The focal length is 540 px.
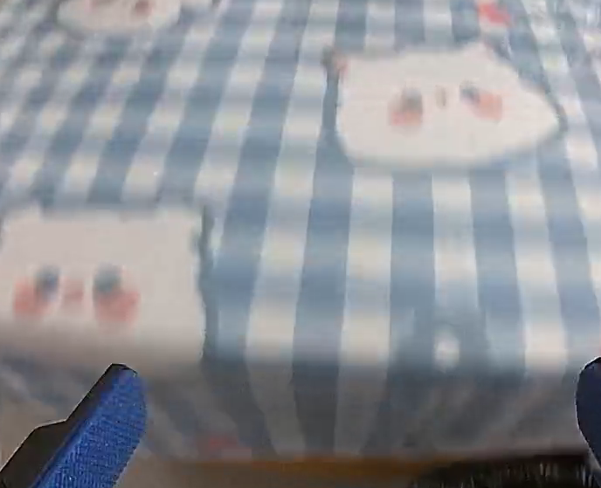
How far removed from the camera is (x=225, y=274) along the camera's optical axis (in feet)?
0.590

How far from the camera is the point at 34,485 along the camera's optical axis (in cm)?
7.1

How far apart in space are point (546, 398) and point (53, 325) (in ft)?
0.570

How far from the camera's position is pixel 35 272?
18.3cm

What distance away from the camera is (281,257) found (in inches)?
7.18

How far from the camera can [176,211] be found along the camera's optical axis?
19.4 centimetres

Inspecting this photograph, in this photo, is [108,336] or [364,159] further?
[364,159]

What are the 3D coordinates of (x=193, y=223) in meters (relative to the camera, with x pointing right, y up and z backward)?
(-0.039, 0.007, -0.191)

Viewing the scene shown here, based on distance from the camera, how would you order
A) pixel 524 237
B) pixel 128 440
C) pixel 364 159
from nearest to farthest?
pixel 128 440
pixel 524 237
pixel 364 159

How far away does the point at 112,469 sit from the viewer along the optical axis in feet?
0.309

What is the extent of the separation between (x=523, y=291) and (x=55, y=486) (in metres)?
0.152

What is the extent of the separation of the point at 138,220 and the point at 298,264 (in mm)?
63

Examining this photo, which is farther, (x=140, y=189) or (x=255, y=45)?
(x=255, y=45)

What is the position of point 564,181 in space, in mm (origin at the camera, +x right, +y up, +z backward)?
(104, 25, -194)

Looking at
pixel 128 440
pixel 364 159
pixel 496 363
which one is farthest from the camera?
pixel 364 159

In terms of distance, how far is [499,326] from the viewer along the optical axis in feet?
0.539

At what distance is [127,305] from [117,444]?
0.083 metres

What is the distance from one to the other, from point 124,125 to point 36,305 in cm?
8.7

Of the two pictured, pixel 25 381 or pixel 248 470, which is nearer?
pixel 25 381

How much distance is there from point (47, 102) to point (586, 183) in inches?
9.62

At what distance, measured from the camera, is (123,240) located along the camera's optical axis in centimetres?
18.9

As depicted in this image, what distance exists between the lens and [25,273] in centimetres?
18.3

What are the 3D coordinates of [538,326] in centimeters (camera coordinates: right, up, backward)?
(7.7, -2.8, -16.3)
